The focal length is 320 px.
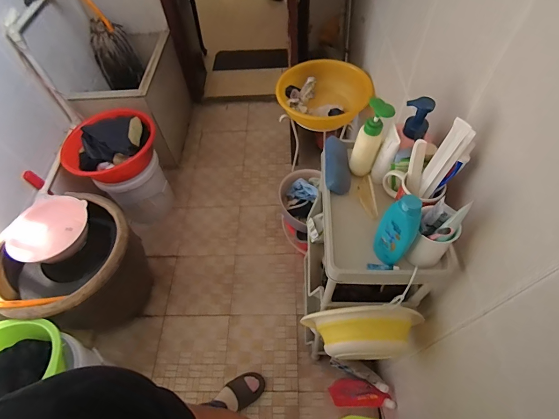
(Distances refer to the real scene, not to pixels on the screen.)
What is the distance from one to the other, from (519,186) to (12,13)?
1716 millimetres

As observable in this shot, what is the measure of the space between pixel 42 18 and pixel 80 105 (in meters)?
0.370

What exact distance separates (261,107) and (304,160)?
739mm

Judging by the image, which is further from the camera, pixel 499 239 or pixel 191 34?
pixel 191 34

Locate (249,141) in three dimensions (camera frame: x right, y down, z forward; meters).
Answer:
(-0.203, -0.449, 2.106)

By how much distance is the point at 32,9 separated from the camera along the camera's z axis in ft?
4.303

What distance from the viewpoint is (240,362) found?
1.363 meters

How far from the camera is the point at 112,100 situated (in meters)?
1.644

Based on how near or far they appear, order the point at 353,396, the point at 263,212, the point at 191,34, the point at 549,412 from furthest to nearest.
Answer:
the point at 191,34 → the point at 263,212 → the point at 353,396 → the point at 549,412

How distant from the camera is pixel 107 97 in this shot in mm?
1631

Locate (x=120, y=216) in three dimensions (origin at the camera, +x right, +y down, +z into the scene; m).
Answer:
(-0.612, 0.027, 1.224)

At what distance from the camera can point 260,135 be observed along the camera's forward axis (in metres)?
2.113

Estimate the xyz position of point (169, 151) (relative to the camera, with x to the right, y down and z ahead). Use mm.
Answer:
(-663, -347, 1919)

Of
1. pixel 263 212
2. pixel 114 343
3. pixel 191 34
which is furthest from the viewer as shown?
pixel 191 34

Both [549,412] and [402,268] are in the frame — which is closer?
[549,412]

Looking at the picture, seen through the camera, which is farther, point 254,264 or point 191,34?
point 191,34

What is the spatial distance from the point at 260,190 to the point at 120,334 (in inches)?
39.61

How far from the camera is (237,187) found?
1.889 metres

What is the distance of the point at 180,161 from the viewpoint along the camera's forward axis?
2.022m

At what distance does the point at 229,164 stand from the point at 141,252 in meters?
0.802

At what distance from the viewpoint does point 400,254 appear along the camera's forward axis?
0.579m

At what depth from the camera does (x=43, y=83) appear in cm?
135.8

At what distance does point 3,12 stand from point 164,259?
116.7 centimetres
